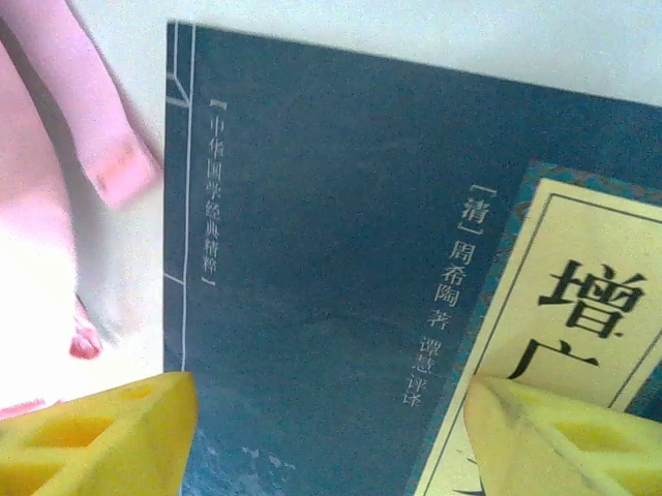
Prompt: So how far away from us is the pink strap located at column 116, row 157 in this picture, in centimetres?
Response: The depth is 12 centimetres.

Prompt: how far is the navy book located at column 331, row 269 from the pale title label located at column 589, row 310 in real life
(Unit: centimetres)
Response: 5 centimetres or so.

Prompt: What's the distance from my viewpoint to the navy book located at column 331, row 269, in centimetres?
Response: The depth is 9 centimetres.

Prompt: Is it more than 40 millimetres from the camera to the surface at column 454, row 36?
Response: Yes.

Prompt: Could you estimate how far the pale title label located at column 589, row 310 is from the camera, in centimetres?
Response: Looks like 8 centimetres.

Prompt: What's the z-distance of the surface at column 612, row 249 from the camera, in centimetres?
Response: Somewhere near 7 centimetres.

